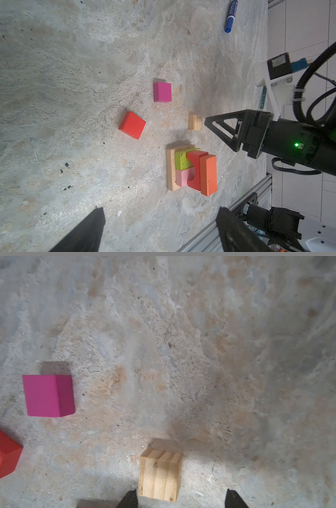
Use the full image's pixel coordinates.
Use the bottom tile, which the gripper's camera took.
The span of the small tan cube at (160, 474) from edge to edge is 3.0 cm.
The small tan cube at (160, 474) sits 11.9 cm from the camera.
